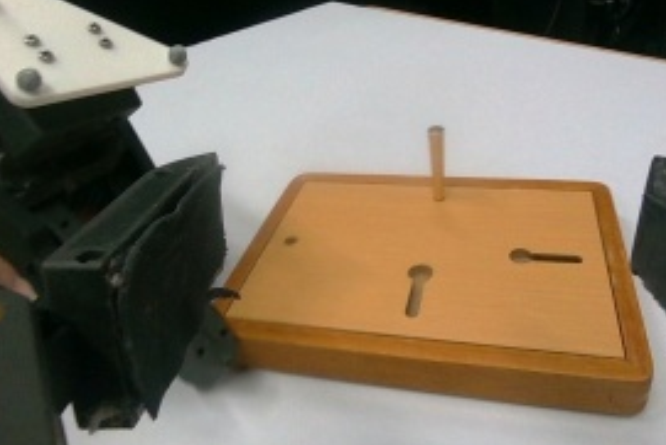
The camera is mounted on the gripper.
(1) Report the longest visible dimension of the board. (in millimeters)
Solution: Measured end to end, the board is approximately 170 millimetres.
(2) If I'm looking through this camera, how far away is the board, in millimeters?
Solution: The estimated depth of the board from the camera is 192 millimetres.
